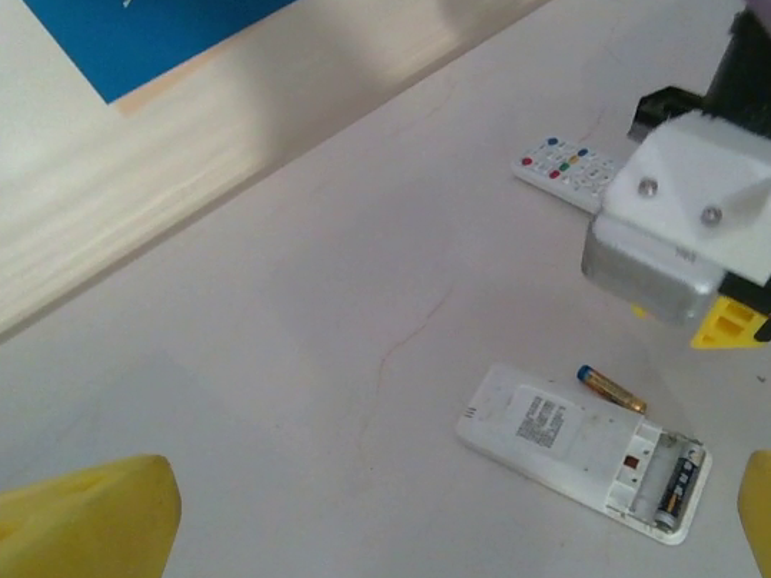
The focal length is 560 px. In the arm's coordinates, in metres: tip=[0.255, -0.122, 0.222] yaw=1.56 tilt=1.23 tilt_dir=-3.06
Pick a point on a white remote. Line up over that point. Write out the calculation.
White remote: at (567, 169)
Where the gripper would land: below the image
Offset right in the image ≈ 0.042 m
Offset up in the image ≈ 0.321 m
Image right, in the arm's axes = (cos(yaw), sin(yaw)) = (cos(1.56), sin(1.56)) = (0.011, 1.000)
Image up, in the arm's axes = (-sin(yaw), cos(yaw)) = (-1.000, 0.011)
Move = offset right * image right + offset up * image up = 0.042 * (0.011, 1.000) + 0.321 * (-1.000, 0.011) = (-0.321, 0.046) m
Goal = tip + move = (0.255, -0.122) + (-0.321, 0.046) = (-0.066, -0.076) m
Distance to move = sqrt((-0.321)^2 + 0.046^2) = 0.324 m
Lined up before moving (within 0.02 m)? 0.324 >= 0.02, so no
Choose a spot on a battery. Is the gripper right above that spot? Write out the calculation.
Battery: at (678, 488)
Where the gripper would land: below the image
Offset right in the image ≈ 0.058 m
Offset up in the image ≈ 0.075 m
Image right, in the arm's axes = (cos(yaw), sin(yaw)) = (cos(1.56), sin(1.56)) = (0.011, 1.000)
Image up, in the arm's axes = (-sin(yaw), cos(yaw)) = (-1.000, 0.011)
Move = offset right * image right + offset up * image up = 0.058 * (0.011, 1.000) + 0.075 * (-1.000, 0.011) = (-0.074, 0.059) m
Goal = tip + move = (0.255, -0.122) + (-0.074, 0.059) = (0.181, -0.063) m
Distance to move = sqrt((-0.074)^2 + 0.059^2) = 0.095 m
Lined up (within 0.02 m)? 0.095 >= 0.02, so no
